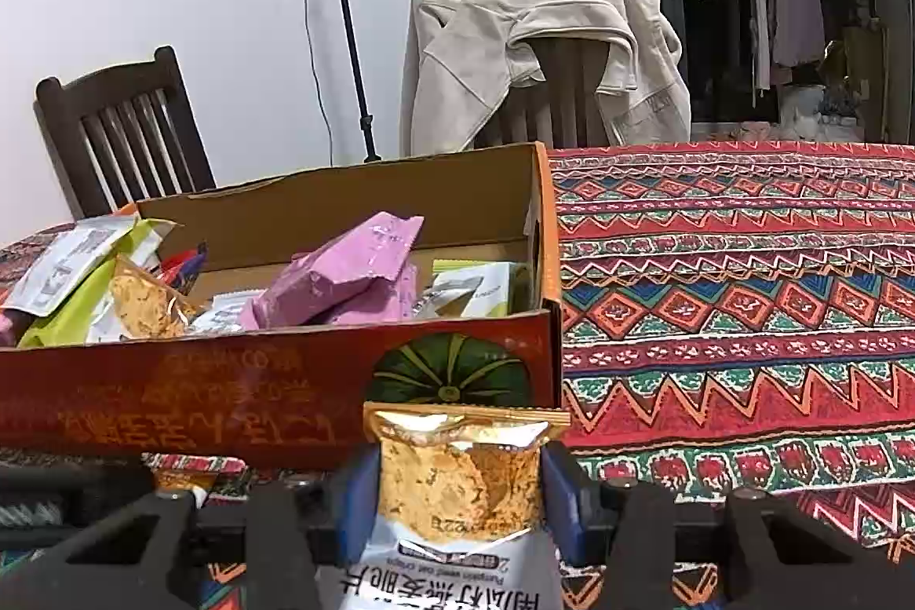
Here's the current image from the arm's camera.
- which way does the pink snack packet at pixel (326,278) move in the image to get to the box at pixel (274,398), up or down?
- down
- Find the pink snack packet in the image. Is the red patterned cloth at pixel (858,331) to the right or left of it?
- right
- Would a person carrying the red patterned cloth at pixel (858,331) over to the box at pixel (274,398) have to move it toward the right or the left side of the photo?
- left
